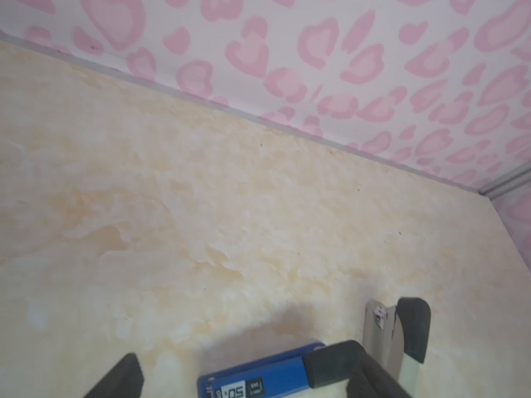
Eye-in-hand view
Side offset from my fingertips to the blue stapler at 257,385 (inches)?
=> 0.5 right
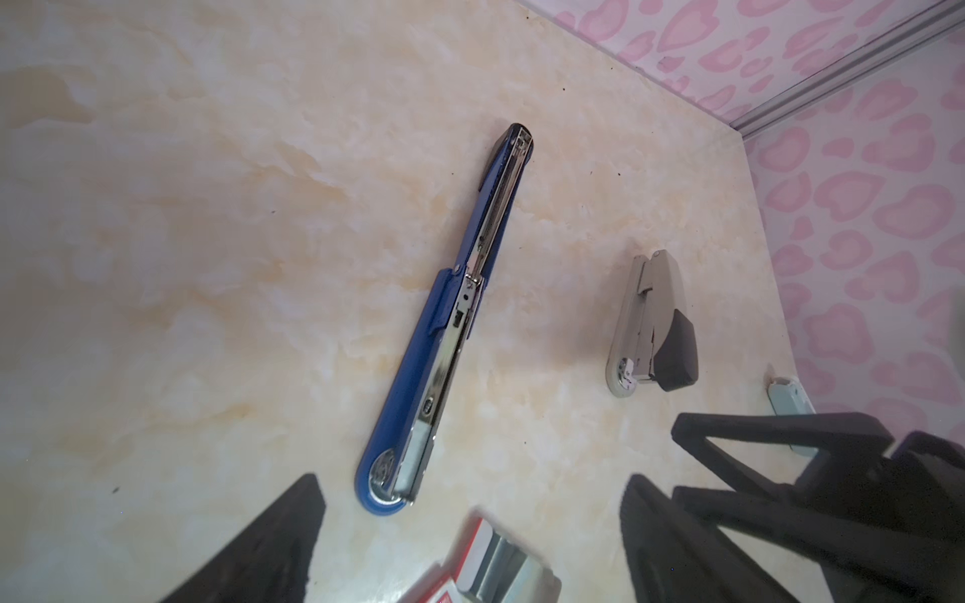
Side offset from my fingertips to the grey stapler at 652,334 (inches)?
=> 6.9 right
